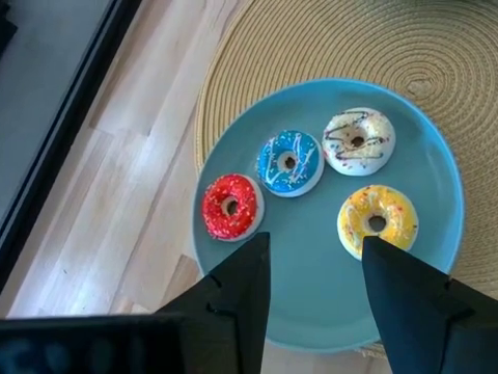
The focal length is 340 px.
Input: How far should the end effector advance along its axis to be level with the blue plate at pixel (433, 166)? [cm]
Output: Close to 11.6 cm.
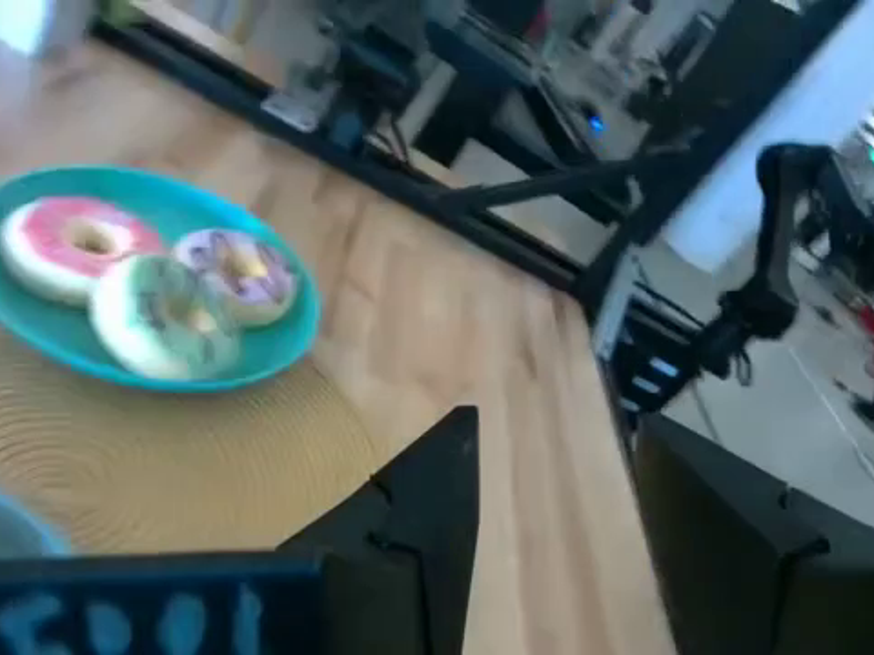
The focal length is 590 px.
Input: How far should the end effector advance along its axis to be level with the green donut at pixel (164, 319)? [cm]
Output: Close to 20.7 cm.
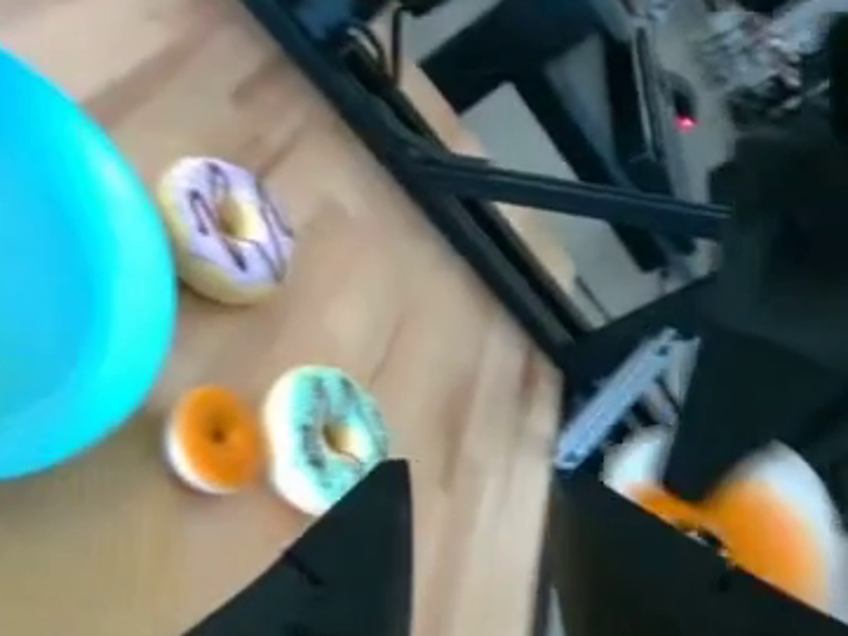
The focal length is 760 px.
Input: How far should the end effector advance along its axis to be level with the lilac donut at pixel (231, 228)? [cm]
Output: Close to 30.1 cm.
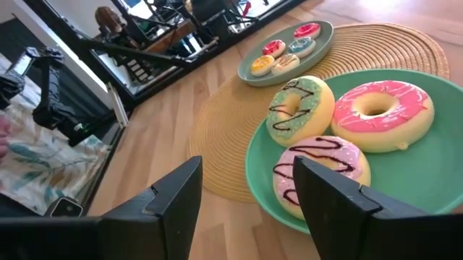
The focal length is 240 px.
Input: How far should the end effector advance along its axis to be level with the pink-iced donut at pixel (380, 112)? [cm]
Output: Close to 11.5 cm.
